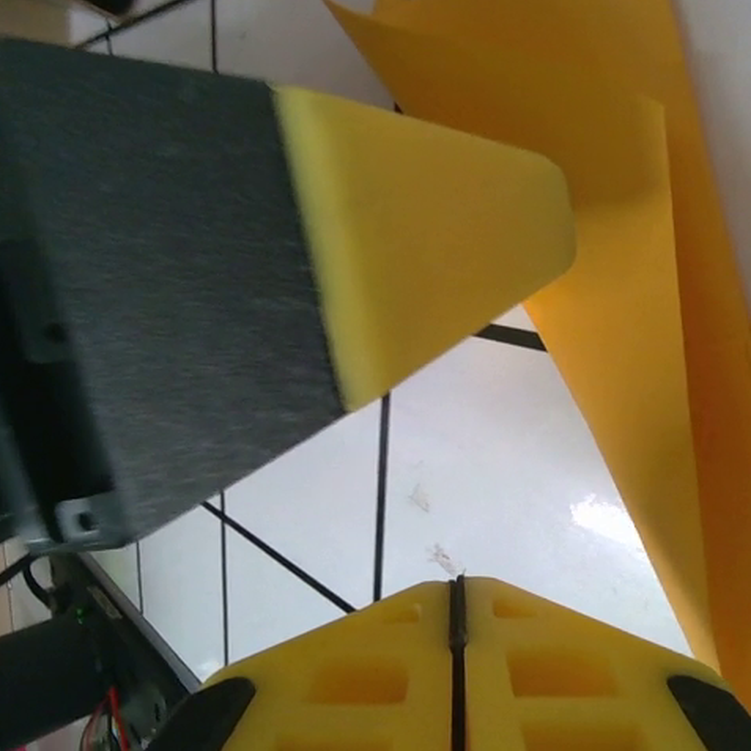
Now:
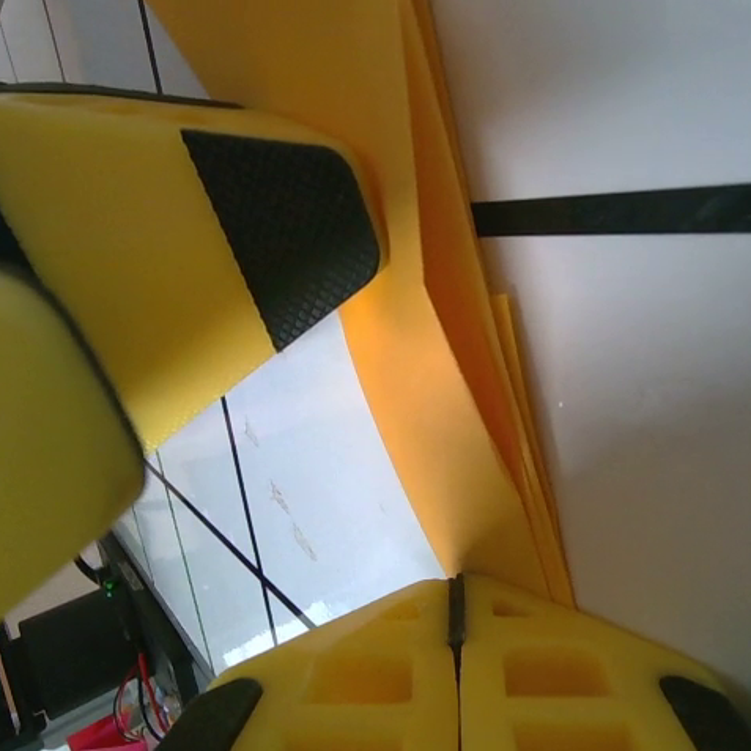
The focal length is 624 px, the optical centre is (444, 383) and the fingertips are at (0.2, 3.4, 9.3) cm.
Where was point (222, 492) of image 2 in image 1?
[343, 545]
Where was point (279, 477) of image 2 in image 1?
[453, 543]
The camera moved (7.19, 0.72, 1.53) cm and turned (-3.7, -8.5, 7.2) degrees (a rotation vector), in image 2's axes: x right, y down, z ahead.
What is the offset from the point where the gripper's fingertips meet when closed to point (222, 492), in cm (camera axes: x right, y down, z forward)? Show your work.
Same point in image 1: (343, 545)
Lens distortion: small
Corrected for the turn = (343, 545) rotated by (3.7, 8.5, -7.2) degrees = (455, 507)
Parallax in x = 455 − 222 = 233 px
Pixels from centre = 455 − 444 = 11 px
Depth = (focal length × move right − pixels from centre × move ahead) / parallax = (624 × 7.19 − 11 × 1.53) / 233 = (4486.56 − 16.83) / 233 = 4469.73 / 233 = 19.2 cm
Right of the camera = (x − centre x) × depth / focal length = (222 − 444) × 19.2 / 624 = -6.8 cm
Down from the camera = (y − centre y) × depth / focal length = (492 − 383) × 19.2 / 624 = 3.4 cm
From the fingertips = (right, down, depth) − fingertips = (-6.8, 3.4, 19.2) − (0.2, 3.4, 9.3) = (-7.0, 0.0, 9.9) cm
Would the fingertips close on that exact spot? no
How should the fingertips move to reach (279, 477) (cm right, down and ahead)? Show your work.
Same point in image 1: (453, 543)
Lens distortion: small
Corrected for the turn = (453, 543) rotated by (3.7, 8.5, -7.2) degrees = (563, 495)
Parallax in x = 563 − 279 = 284 px
Pixels from centre = 563 − 444 = 119 px
Depth = (focal length × move right − pixels from centre × move ahead) / parallax = (624 × 7.19 − 119 × 1.53) / 284 = (4486.56 − 182.07) / 284 = 4304.49 / 284 = 15.2 cm
Right of the camera = (x − centre x) × depth / focal length = (279 − 444) × 15.2 / 624 = -4.0 cm
Down from the camera = (y − centre y) × depth / focal length = (477 − 383) × 15.2 / 624 = 2.3 cm
From the fingertips = (right, down, depth) − fingertips = (-4.0, 2.3, 15.2) − (0.2, 3.4, 9.3) = (-4.2, -1.1, 5.9) cm
Would the fingertips close on that exact spot? no
